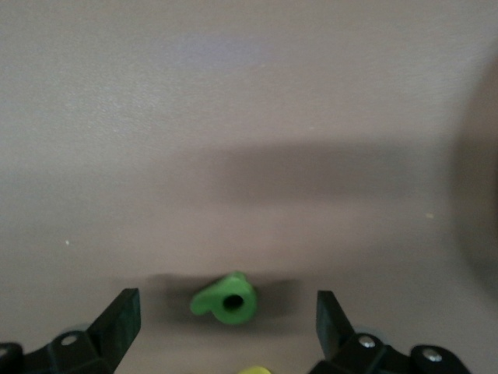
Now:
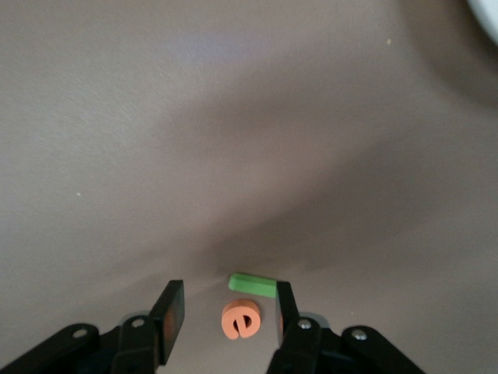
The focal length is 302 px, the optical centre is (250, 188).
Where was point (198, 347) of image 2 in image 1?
out of view
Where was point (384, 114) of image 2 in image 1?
[400, 280]
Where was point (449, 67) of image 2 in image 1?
[480, 260]
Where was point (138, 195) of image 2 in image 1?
[125, 264]
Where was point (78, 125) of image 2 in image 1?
[94, 177]
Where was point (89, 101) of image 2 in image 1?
[115, 160]
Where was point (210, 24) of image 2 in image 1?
[262, 135]
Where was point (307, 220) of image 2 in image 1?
[285, 352]
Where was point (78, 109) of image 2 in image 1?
[101, 163]
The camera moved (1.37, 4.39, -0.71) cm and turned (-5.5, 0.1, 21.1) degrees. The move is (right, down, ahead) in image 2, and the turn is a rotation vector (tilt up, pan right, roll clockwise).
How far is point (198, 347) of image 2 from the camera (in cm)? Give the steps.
In image 1: out of view, so can't triangulate
Depth by eye ≈ 20.6 cm
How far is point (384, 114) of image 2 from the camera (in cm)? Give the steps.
In image 1: (400, 280)
Lens distortion: small
Corrected for the turn = (400, 280) rotated by (5.5, -0.1, -21.1) degrees = (415, 191)
Parallax in y = 191 - 114 = 77 px
Pixels from centre = 191 - 188 = 3 px
Depth = (focal length * move down - pixels from centre * move ahead) / parallax = (302 * 4.39 - 3 * (-0.71)) / 77 = (1325.78 - (-2.13)) / 77 = 1327.91 / 77 = 17.2 cm
